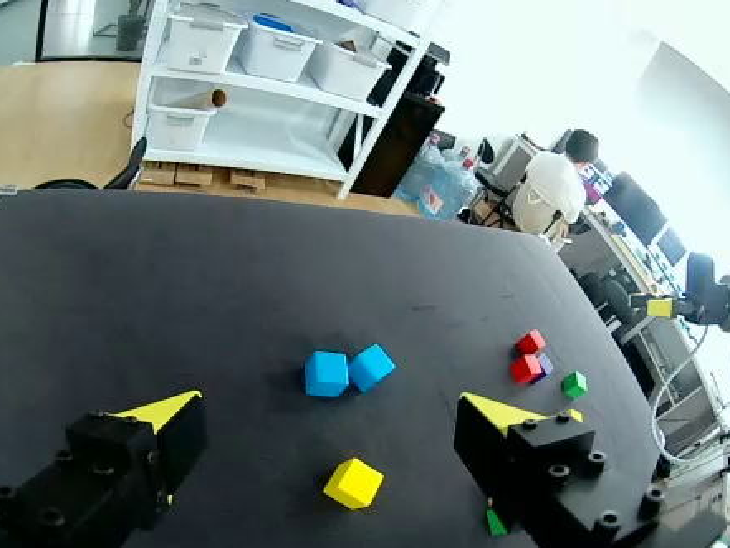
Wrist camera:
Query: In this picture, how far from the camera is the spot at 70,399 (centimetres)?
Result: I'd say 17.9 centimetres.
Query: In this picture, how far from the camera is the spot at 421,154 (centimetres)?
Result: I'd say 213.4 centimetres.
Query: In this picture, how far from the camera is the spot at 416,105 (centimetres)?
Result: I'd say 170.3 centimetres.
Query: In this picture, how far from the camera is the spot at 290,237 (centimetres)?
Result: I'd say 41.8 centimetres.
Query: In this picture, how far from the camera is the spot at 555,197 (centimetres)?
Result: I'd say 190.3 centimetres.
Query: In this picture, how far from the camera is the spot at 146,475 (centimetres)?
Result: I'd say 6.0 centimetres.
